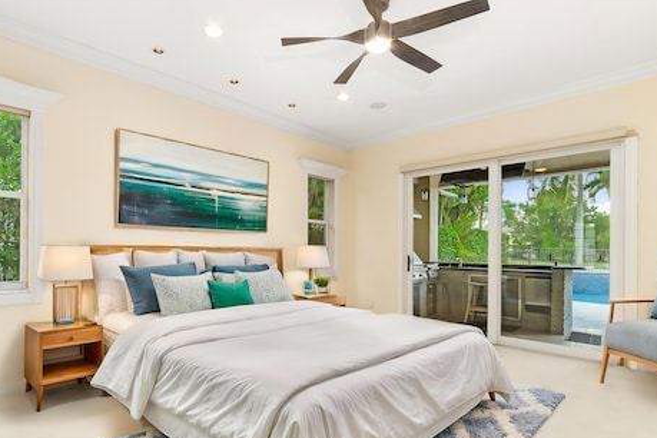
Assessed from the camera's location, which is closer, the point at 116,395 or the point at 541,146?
the point at 116,395

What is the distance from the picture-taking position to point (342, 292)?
589 cm

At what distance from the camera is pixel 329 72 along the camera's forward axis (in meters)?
3.83

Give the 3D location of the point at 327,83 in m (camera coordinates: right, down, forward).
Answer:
(-0.04, -1.35, 4.08)

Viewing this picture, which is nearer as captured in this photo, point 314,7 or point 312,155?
point 314,7

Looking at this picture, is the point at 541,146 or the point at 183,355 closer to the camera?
the point at 183,355

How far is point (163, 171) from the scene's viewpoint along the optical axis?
380 centimetres

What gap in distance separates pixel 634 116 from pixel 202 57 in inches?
159

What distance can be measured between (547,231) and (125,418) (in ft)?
15.0

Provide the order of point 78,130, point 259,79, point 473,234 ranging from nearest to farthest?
1. point 78,130
2. point 259,79
3. point 473,234

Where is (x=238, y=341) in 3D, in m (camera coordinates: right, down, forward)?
(-0.53, 0.72, 2.18)

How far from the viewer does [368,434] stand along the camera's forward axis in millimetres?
1649

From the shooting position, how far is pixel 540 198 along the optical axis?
4.72 metres

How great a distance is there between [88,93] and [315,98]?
2247mm

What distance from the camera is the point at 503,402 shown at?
290 centimetres

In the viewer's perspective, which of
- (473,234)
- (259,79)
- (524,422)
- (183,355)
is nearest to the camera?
(183,355)

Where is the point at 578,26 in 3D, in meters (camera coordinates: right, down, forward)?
(1.84, -1.41, 3.24)

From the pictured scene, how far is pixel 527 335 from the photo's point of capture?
4701mm

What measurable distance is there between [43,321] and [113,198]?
1.19 meters

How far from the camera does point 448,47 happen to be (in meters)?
3.49

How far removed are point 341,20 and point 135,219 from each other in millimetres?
2460

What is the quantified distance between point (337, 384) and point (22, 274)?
2.76 metres

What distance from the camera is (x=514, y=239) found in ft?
15.7
